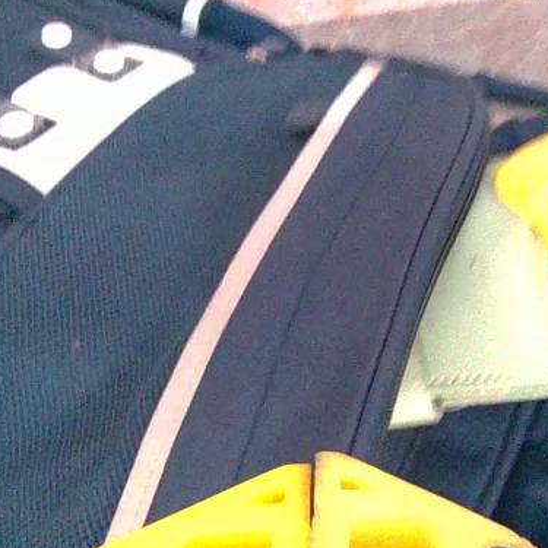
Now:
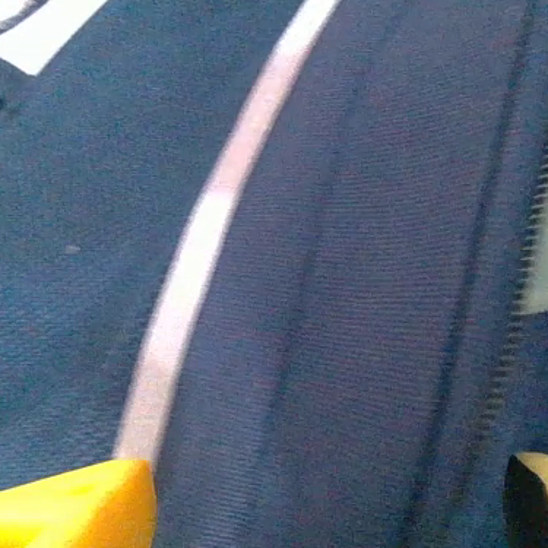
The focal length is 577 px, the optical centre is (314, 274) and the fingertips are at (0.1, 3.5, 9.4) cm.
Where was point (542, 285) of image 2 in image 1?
[397, 413]
